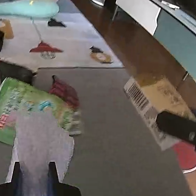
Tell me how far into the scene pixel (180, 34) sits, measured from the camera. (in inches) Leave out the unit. 50.4
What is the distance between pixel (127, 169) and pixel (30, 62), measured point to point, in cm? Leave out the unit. 27.8
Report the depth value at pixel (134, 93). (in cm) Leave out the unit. 19.9
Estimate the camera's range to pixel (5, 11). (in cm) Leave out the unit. 55.0
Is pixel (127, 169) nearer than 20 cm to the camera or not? no
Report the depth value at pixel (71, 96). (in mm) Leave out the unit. 356
